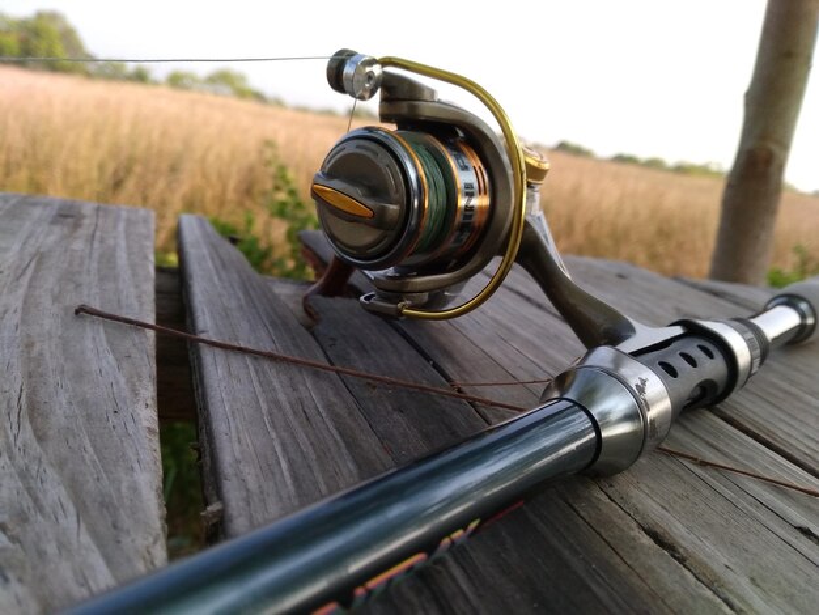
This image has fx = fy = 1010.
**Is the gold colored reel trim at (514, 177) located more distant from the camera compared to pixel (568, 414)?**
Yep

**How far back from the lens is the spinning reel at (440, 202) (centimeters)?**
28.2 centimeters

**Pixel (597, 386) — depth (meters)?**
0.250 meters

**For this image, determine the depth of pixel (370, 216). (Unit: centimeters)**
27.3 centimeters

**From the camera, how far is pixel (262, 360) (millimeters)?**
295 millimeters

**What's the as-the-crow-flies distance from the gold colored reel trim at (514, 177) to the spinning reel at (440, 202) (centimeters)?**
2.7 centimeters

